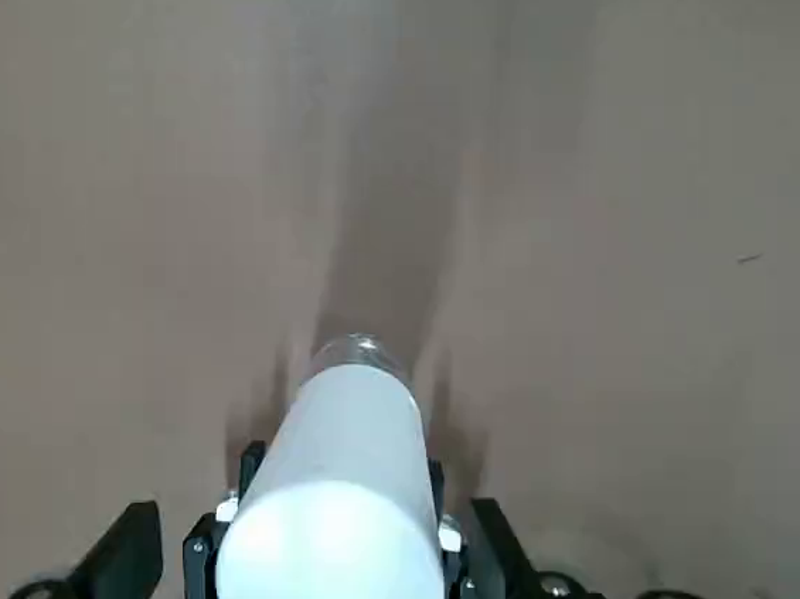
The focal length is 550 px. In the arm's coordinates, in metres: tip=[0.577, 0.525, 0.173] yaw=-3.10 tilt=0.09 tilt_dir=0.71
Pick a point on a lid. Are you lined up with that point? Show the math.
Lid: pixel (333, 535)
Where the gripper would land: (318, 504)
Offset right in the image ~ 0.006 m
Offset up in the image ~ 0.004 m
Image right, in the arm's axes = (cos(yaw), sin(yaw)) = (cos(-3.10), sin(-3.10)) = (-0.999, -0.042)
Image up, in the arm's axes = (-sin(yaw), cos(yaw)) = (0.042, -0.999)
Move = offset right * image right + offset up * image up = 0.006 * (-0.999, -0.042) + 0.004 * (0.042, -0.999) = (-0.006, -0.004) m
New position = tip + move = (0.577, 0.525) + (-0.006, -0.004) = (0.571, 0.521) m
Length of the move = sqrt((-0.006)**2 + (-0.004)**2) = 0.007 m
Lined up (within 0.02 m)? 0.007 < 0.02, so yes
